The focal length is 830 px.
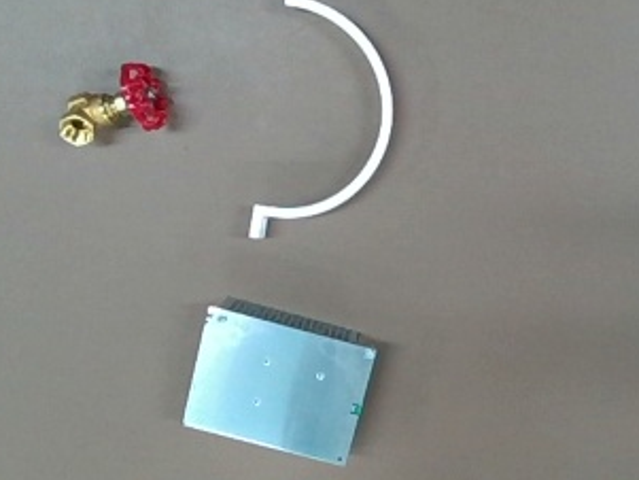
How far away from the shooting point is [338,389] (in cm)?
62.4

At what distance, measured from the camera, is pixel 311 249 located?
0.65 m

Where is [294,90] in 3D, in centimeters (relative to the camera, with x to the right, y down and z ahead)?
(-1.8, -11.3, 62.6)

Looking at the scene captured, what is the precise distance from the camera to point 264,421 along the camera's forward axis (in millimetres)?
636

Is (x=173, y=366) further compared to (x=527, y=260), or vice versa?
(x=173, y=366)

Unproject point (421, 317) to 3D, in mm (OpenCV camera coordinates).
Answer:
(81, 61, 645)

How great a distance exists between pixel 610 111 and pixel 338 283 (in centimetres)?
24.6

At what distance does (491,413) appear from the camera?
0.65m

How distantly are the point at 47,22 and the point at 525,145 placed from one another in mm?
371

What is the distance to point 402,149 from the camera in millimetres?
626

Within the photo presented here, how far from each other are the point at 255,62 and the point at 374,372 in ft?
0.85

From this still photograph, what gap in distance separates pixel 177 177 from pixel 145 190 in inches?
1.07

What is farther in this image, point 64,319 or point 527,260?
point 64,319

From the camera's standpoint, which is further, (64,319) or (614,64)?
(64,319)

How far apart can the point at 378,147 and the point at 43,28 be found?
0.27m

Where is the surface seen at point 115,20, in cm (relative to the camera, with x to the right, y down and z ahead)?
(-15.1, -16.4, 63.1)

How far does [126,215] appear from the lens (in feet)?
2.15

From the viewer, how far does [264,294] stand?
0.65 m

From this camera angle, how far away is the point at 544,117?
611mm

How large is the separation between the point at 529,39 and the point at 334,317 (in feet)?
0.85

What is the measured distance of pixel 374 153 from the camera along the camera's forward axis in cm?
61.2
